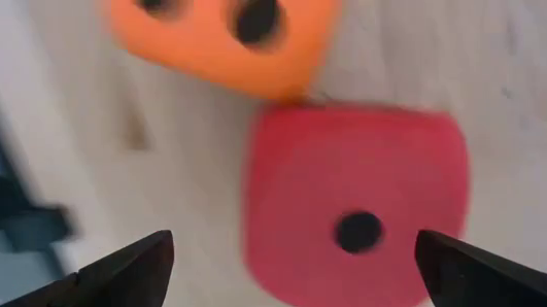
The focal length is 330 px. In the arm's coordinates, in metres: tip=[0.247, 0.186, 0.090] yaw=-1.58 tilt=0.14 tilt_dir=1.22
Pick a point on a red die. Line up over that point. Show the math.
Red die: pixel (354, 207)
Going straight down, the gripper lands at: (296, 224)
Offset right in the picture ≈ 0.021 m
Offset up in the picture ≈ 0.007 m
Picture right, in the arm's axes = (cos(yaw), sin(yaw)) = (cos(-1.58), sin(-1.58)) = (-0.009, -1.000)
Picture up, in the arm's axes = (-sin(yaw), cos(yaw)) = (1.000, -0.009)
Move = offset right * picture right + offset up * picture up = 0.021 * (-0.009, -1.000) + 0.007 * (1.000, -0.009) = (0.007, -0.021) m
New position = tip + move = (0.247, 0.186) + (0.007, -0.021) = (0.254, 0.165) m
Distance to move = sqrt(0.007^2 + (-0.021)^2) = 0.022 m
Lined up before moving (within 0.02 m)? 0.022 >= 0.02, so no
